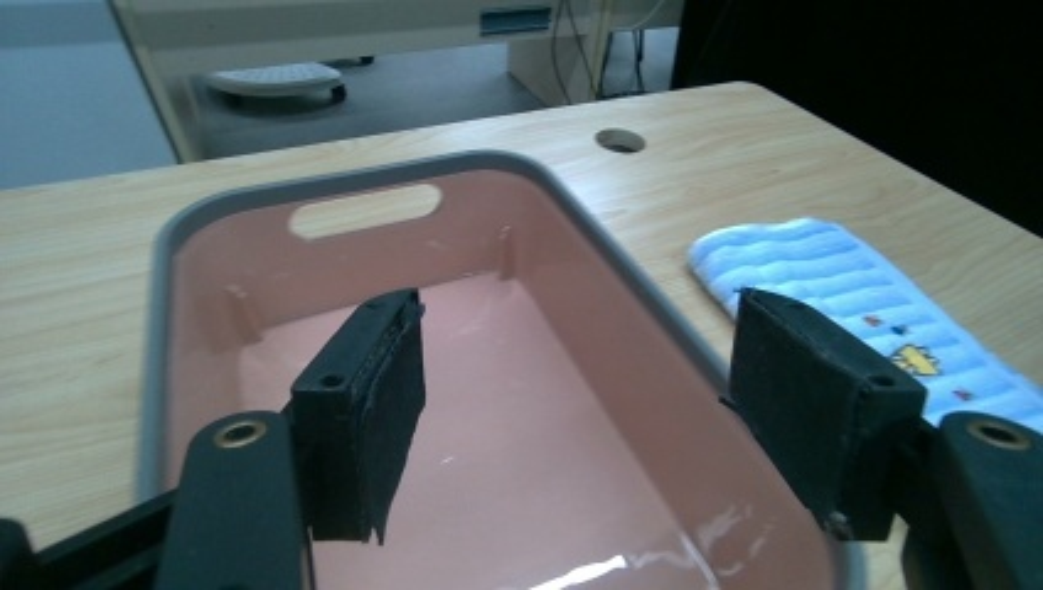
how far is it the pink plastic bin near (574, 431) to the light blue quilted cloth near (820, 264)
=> approximately 22.2 cm
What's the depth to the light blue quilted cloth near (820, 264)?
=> approximately 36.8 cm
